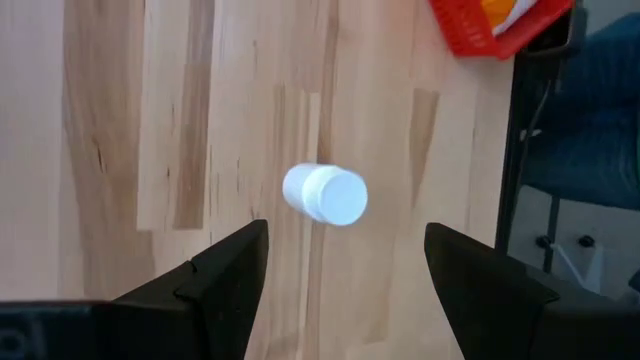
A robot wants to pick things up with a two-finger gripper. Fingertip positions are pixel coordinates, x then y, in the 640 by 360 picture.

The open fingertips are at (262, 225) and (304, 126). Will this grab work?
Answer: No

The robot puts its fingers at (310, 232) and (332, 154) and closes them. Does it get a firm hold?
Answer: Yes

